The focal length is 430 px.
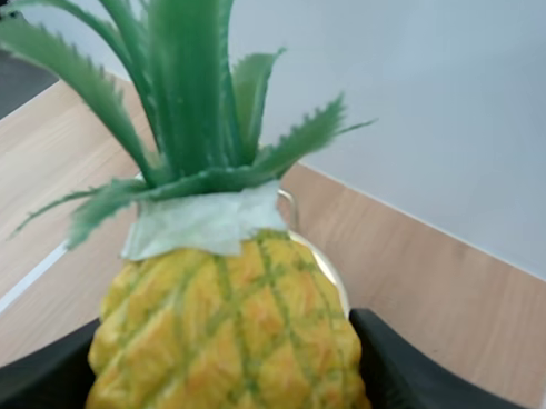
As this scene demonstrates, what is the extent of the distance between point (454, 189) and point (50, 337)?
38.3cm

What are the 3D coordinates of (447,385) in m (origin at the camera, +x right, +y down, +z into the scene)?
(0.031, 0.032, 0.073)

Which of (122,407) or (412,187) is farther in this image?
(412,187)

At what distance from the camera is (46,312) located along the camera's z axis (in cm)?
40.0

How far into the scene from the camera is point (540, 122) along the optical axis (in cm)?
28.5

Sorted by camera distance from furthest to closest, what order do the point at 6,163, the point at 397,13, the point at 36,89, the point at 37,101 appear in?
the point at 36,89
the point at 37,101
the point at 6,163
the point at 397,13

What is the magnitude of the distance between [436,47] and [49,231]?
0.40 metres

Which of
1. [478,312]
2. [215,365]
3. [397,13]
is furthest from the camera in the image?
[478,312]

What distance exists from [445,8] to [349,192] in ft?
0.74

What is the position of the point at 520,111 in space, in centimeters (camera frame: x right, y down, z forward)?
(17.1, -6.4, 28.8)

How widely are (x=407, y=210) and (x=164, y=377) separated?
39.5 cm

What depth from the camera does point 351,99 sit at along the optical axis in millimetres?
376

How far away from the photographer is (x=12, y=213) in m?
0.47

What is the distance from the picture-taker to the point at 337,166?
45.7 centimetres

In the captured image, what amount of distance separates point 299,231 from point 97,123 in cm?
30.1

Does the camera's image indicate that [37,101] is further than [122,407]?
Yes

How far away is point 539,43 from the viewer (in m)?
0.25

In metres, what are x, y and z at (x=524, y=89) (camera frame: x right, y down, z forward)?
(0.166, -0.076, 0.276)

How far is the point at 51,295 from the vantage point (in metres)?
0.41

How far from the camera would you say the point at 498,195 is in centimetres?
35.3

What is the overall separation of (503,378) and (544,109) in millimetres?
217

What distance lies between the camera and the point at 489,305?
0.38 m
